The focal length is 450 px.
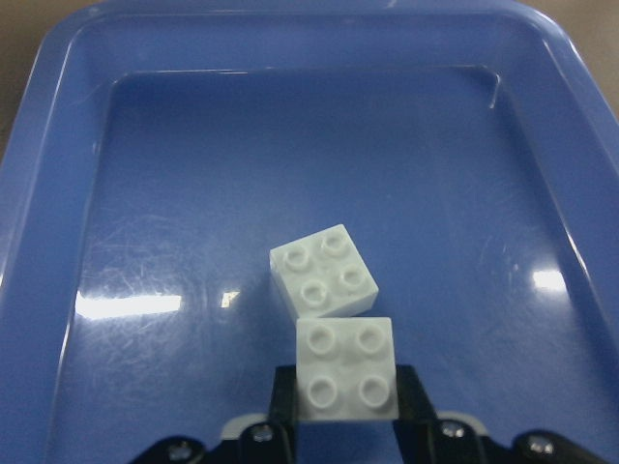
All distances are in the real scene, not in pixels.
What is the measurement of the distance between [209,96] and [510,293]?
17.8 cm

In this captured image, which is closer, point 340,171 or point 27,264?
point 27,264

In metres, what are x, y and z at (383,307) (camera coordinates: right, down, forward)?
(0.030, 0.031, 0.185)

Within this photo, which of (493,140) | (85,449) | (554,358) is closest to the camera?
(85,449)

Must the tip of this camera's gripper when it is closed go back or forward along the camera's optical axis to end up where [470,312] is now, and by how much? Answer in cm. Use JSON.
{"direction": "forward", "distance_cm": 2.6}

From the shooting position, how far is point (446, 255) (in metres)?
0.20

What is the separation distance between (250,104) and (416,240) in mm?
113

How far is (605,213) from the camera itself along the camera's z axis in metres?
0.19

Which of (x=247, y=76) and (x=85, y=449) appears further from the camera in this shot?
(x=247, y=76)

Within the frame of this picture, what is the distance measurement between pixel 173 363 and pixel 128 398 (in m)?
0.02

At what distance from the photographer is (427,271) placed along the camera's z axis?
0.19 metres

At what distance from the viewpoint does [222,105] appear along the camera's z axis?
0.783 feet

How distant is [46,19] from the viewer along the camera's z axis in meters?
0.27

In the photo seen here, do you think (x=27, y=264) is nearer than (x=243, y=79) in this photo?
Yes

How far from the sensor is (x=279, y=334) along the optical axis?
17.7 centimetres

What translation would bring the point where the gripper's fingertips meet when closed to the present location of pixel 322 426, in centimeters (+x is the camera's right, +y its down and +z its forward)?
(-0.8, 1.2, 0.1)

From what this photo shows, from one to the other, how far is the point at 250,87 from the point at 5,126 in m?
0.12

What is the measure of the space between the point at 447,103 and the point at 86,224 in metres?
0.19

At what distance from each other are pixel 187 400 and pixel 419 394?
83 mm

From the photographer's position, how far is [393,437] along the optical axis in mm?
160

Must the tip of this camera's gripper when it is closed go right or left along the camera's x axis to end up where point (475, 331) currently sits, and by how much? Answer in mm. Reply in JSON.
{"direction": "right", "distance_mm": 54}

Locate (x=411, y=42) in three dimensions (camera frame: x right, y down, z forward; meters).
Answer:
(0.056, -0.107, 0.252)

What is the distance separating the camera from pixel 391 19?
0.791 feet

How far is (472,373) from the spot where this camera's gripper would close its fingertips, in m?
0.05

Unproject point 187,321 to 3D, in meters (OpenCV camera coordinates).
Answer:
(-0.049, 0.035, 0.178)

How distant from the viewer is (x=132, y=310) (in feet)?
0.59

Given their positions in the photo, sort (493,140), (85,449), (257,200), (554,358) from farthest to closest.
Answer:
(493,140) → (257,200) → (554,358) → (85,449)
